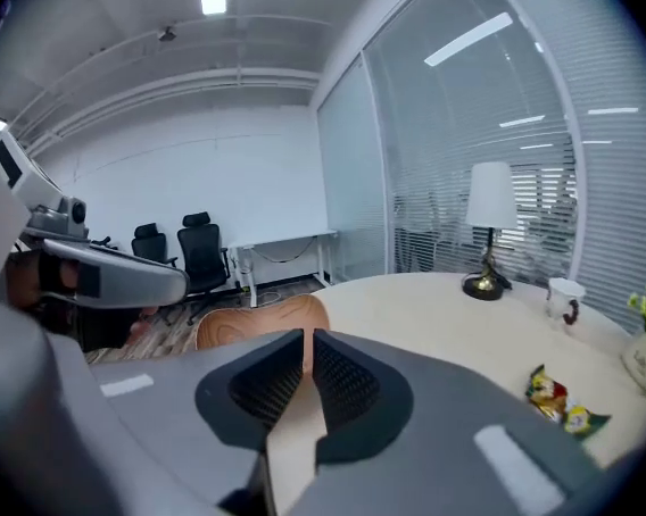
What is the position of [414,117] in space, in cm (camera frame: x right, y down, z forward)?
(55.4, -81.7, 76.4)

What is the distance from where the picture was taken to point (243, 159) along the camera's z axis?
180.8cm

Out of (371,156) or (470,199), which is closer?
(470,199)

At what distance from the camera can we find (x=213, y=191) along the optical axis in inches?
69.97

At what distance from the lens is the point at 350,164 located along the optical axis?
1456 millimetres

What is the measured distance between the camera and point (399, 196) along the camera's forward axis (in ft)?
3.477

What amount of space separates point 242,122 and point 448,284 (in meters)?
2.644

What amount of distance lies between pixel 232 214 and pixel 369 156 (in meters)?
1.646

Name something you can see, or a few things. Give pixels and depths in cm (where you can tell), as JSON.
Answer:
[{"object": "wooden chair", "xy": [261, 323], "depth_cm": 35.9}, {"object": "green-and-yellow packet", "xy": [557, 400]}]

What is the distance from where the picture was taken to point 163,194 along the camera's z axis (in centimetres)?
157.5

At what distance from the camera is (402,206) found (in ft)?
3.505

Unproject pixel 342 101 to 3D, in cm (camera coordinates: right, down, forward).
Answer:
(21.2, -151.1, 129.0)

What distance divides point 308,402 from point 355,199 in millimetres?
1538

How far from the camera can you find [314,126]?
1937mm

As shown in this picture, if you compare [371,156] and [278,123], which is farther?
[278,123]

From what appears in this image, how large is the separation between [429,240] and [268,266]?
177.0 cm

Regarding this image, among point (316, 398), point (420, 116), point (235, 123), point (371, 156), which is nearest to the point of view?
point (316, 398)

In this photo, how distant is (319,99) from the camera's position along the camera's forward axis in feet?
5.378
